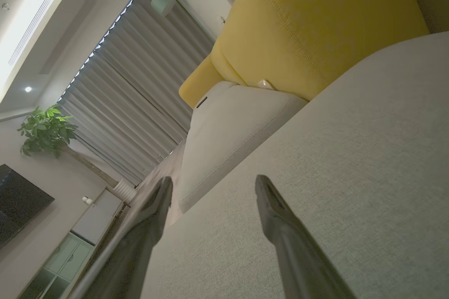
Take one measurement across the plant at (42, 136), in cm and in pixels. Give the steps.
True span ≈ 74.7 cm
Opposite edges: (26, 155), (61, 116)
Span in the image = √((61 − 26)² + (155 − 116)²) = 52 px
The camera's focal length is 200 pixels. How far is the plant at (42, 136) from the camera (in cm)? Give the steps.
Distance = focal length × true span / span in the image = 200 × 74.7 / 52 = 287.3 cm
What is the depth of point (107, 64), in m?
3.439
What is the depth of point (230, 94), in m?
1.293
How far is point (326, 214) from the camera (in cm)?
21.5
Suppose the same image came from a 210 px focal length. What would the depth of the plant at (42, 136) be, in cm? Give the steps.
Distance = focal length × true span / span in the image = 210 × 74.7 / 52 = 301.7 cm
